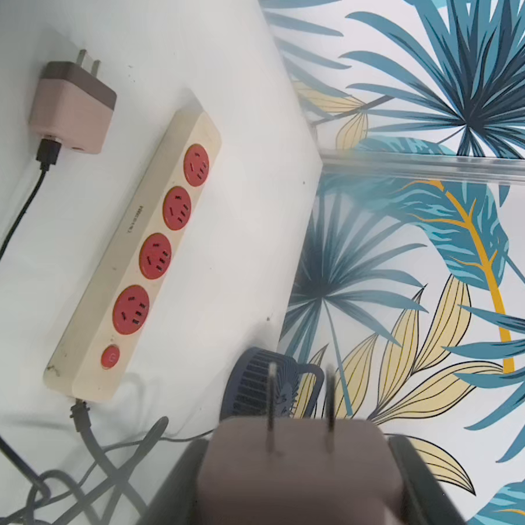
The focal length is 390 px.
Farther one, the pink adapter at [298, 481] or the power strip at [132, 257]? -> power strip
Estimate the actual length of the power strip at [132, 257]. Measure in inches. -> 9.7
